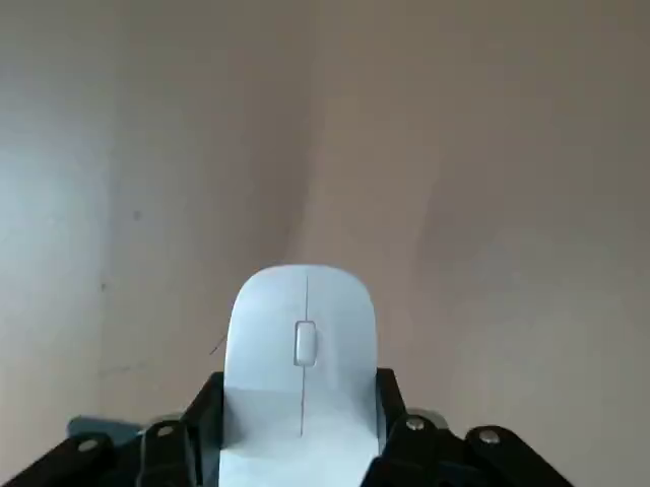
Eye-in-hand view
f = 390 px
the white mouse @ <300, 407> camera distance: 14.0 centimetres
the white mouse @ <300, 407> / point <491, 160> distance: 16.4 centimetres
point <101, 354> depth (from camera): 26.9 centimetres
camera-to-point <520, 273> distance: 22.9 centimetres
distance camera to point <528, 439>: 25.6 centimetres
point-to-point distance point <528, 439>–point <520, 273>: 11.6 centimetres
distance camera to point <375, 196>: 22.7 centimetres
